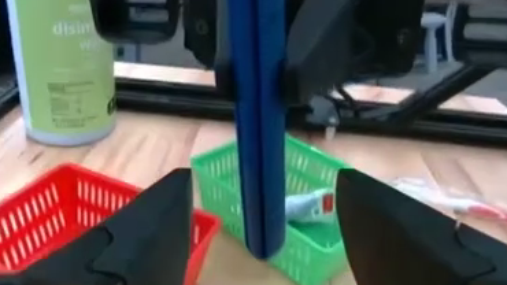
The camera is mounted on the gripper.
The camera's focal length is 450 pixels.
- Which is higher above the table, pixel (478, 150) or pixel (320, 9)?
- pixel (320, 9)
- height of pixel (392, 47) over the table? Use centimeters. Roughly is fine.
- about 23cm
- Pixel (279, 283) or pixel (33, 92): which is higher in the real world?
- pixel (33, 92)
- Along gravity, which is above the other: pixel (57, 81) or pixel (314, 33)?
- pixel (314, 33)
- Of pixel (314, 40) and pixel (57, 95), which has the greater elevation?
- pixel (314, 40)
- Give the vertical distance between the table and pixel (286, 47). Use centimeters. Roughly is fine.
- about 24cm
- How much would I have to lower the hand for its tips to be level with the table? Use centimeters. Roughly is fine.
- about 21cm
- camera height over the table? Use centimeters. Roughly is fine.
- about 27cm
